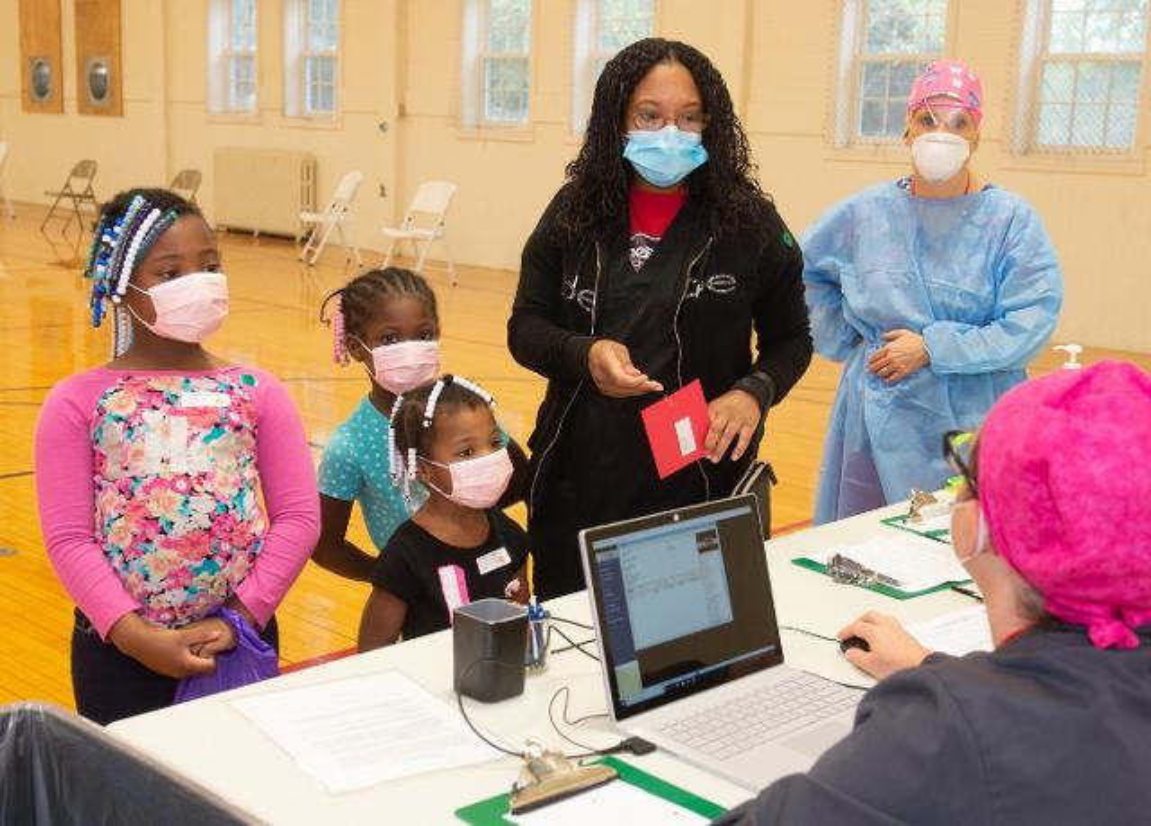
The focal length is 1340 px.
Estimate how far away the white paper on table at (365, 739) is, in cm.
180.6
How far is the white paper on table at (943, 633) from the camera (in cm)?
225.8
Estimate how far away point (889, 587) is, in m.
2.520
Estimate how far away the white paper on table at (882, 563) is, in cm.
266.4
